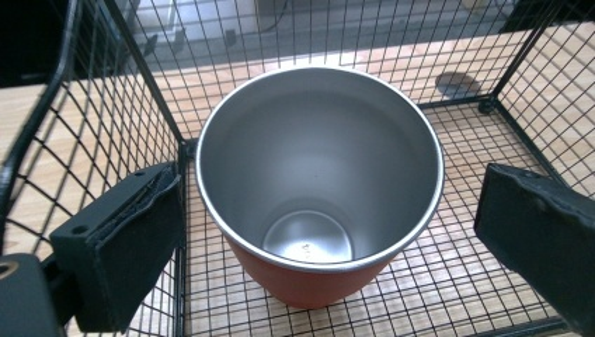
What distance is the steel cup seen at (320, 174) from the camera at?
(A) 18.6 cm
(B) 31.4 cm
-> A
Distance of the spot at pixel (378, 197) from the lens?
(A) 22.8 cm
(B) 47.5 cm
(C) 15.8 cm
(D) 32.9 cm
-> C
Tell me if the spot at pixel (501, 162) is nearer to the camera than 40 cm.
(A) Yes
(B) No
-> A
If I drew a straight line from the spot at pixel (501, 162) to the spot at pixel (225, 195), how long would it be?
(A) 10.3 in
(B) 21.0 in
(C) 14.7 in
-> A
